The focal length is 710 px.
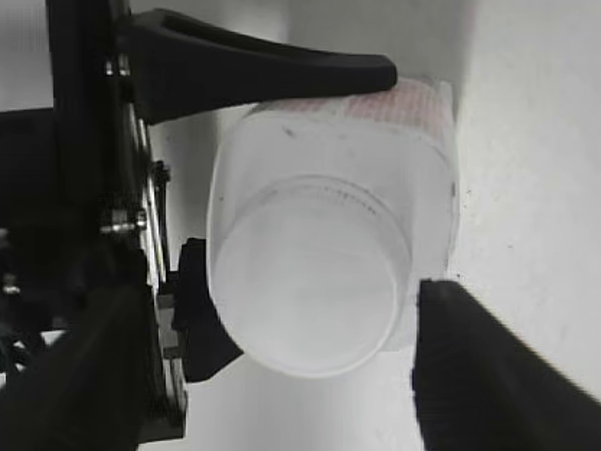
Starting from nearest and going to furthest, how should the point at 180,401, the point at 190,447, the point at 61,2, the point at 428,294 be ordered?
the point at 428,294 → the point at 61,2 → the point at 180,401 → the point at 190,447

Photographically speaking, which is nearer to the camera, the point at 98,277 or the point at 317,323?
the point at 317,323

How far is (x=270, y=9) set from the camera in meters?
0.242

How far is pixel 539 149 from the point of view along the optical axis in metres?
0.241

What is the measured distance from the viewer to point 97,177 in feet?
0.564

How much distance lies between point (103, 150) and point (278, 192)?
0.191ft

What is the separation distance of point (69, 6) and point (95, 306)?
0.095 meters

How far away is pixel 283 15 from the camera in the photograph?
0.242 meters

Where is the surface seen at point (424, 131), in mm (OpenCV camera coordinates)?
(27, -20, 152)

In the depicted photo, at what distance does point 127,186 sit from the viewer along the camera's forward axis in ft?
0.584

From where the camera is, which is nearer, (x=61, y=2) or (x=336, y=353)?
(x=336, y=353)

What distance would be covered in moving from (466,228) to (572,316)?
0.165 ft

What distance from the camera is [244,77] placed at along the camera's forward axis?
176 mm

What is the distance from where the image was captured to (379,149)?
5.86 inches

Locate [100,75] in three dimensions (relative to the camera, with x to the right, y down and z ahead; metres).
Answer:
(-0.050, -0.038, 0.176)

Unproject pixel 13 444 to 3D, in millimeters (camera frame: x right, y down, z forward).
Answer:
(-30, 23, 75)

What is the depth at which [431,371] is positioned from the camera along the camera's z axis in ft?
0.363

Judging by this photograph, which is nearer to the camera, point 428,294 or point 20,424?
point 20,424

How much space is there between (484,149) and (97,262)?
139 mm

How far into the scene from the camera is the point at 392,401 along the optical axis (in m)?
0.290

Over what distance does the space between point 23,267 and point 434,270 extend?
9.3 cm

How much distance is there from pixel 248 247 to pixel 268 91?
60 mm

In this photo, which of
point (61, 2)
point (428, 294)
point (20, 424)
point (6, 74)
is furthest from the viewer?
point (6, 74)
